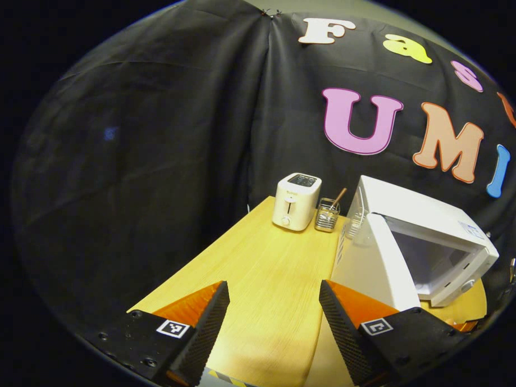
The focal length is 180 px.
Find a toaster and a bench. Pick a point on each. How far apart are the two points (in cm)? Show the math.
Toaster: at (297, 200), depth ≈ 54.4 cm
Bench: at (262, 269), depth ≈ 41.7 cm
Gap across the image ≈ 22.0 cm
Depth gap = 54.4 - 41.7 = 12.7 cm
Distance = sqrt(gap across the image^2 + depth gap^2) = sqrt(22.0^2 + 12.7^2) = 25.4 cm
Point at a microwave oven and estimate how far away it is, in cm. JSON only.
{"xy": [420, 236], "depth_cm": 23.1}
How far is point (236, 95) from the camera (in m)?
0.594
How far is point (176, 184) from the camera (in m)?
0.518
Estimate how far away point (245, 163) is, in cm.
79.6
